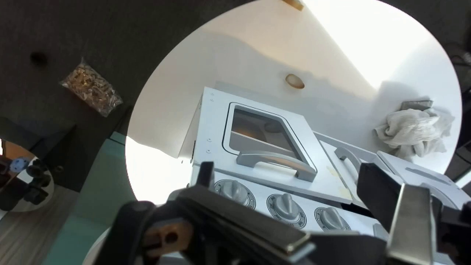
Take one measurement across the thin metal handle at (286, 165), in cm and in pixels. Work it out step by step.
Physical size: about 12.5 cm
Edges: (238, 154), (316, 173)
Apparent size = sqrt((316 - 238)^2 + (173 - 154)^2) = 80 px
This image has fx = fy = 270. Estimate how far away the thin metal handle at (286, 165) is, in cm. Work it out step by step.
Distance from the camera = focal length * physical size / apparent size = 270 * 12.5 / 80 = 42.2 cm
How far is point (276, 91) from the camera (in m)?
0.69
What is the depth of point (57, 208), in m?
1.58
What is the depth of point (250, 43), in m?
0.63
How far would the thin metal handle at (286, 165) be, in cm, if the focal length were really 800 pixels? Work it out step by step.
Distance from the camera = focal length * physical size / apparent size = 800 * 12.5 / 80 = 125.0 cm
